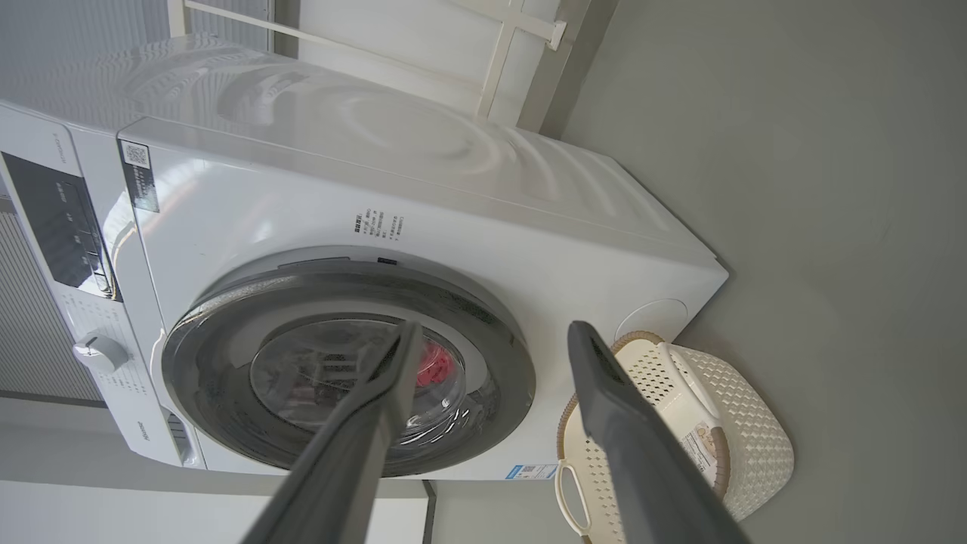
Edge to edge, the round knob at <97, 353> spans 5.4cm.
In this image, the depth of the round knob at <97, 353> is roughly 42.7cm.
